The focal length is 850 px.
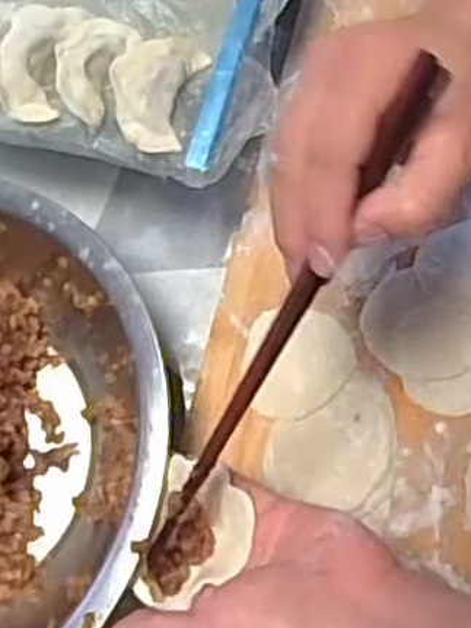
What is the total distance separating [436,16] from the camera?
0.319 meters

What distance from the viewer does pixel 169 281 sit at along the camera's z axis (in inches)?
21.41

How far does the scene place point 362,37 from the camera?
0.297 metres

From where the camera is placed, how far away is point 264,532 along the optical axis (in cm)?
40.4

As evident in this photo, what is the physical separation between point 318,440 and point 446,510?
78 mm

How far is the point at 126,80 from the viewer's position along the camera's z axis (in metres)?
0.447

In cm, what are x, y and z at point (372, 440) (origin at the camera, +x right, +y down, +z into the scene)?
(7.7, 6.8, 49.8)

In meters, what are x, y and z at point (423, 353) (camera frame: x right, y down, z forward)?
(0.110, 0.021, 0.507)

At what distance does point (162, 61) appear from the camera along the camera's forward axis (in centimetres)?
44.5

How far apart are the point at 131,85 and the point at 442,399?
0.252m

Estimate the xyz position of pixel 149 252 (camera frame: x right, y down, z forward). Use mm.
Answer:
(-57, -42, 574)

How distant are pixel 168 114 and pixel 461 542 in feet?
0.921

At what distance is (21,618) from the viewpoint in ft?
1.555

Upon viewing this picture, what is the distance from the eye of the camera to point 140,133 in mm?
447

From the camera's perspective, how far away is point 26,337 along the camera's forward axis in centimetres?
52.9
